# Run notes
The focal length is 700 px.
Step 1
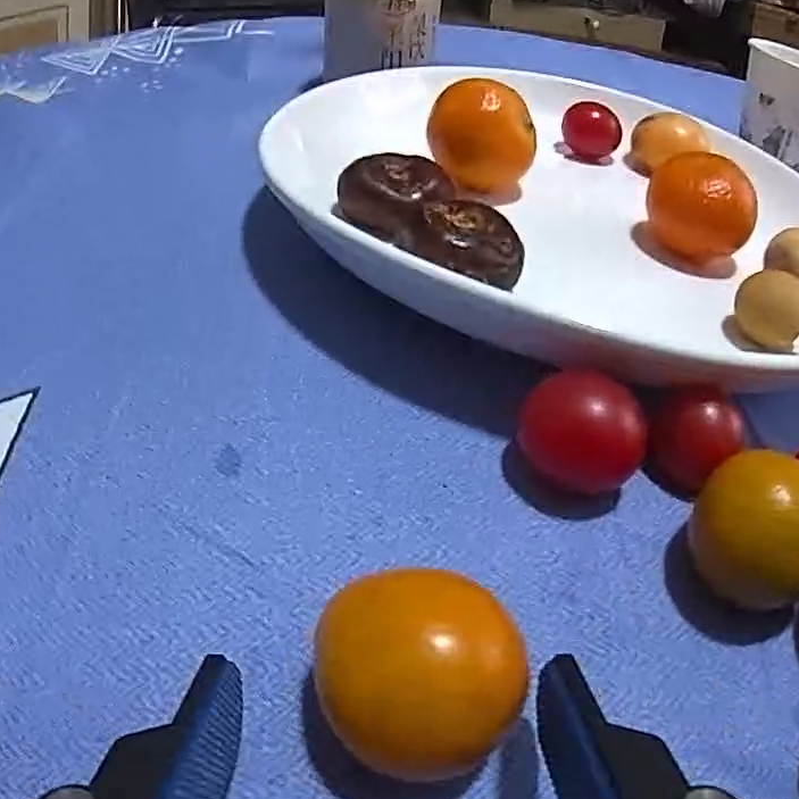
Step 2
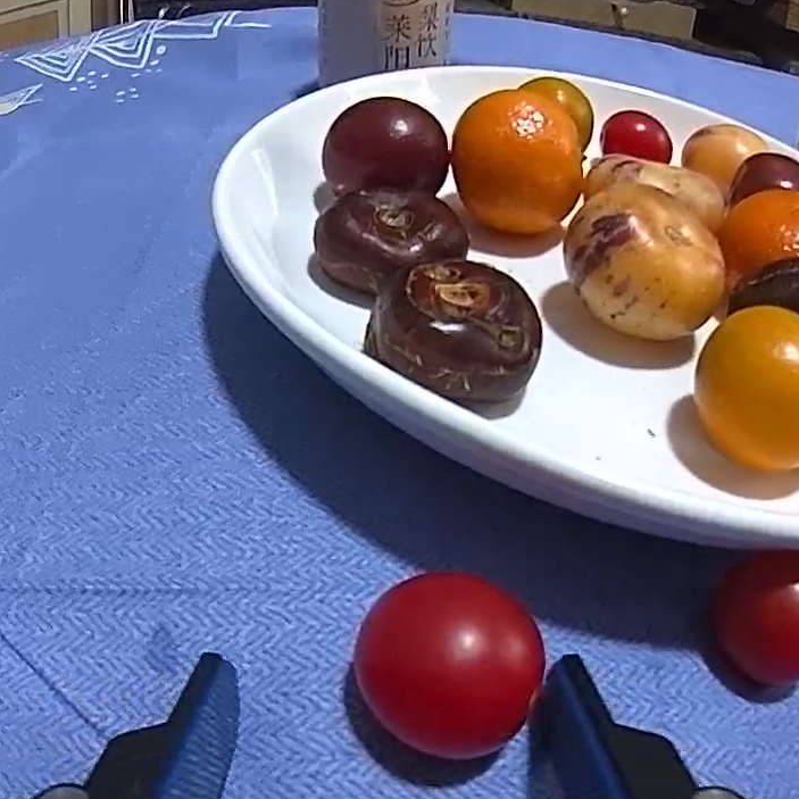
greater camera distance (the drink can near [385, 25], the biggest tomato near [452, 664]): the drink can
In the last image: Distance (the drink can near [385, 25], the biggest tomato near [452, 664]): 288 millimeters
